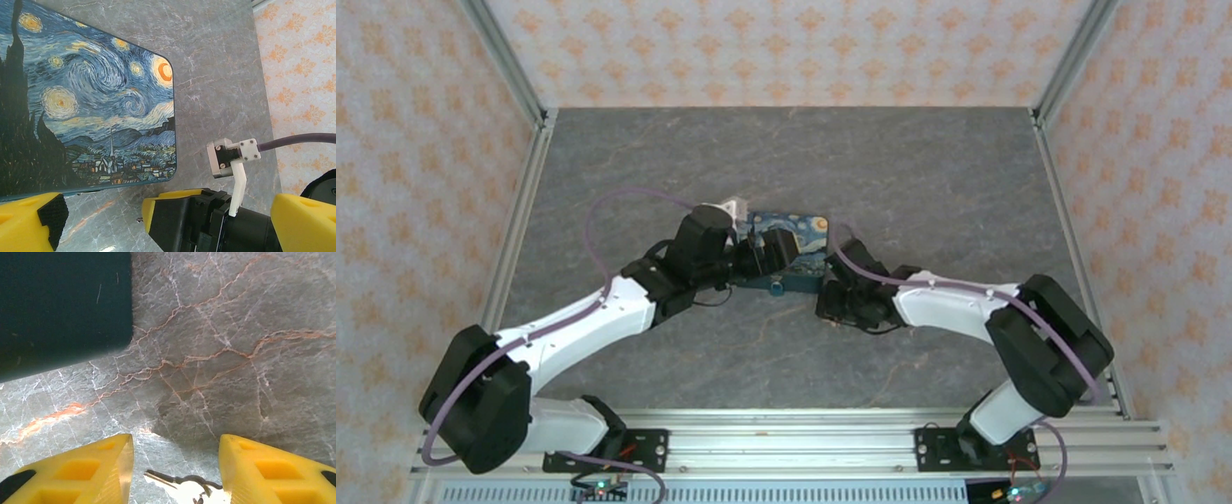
Q: What's the distance between the gripper's fingertips and the silver key at (174, 479)? No need to be exact.
A: approx 21 mm
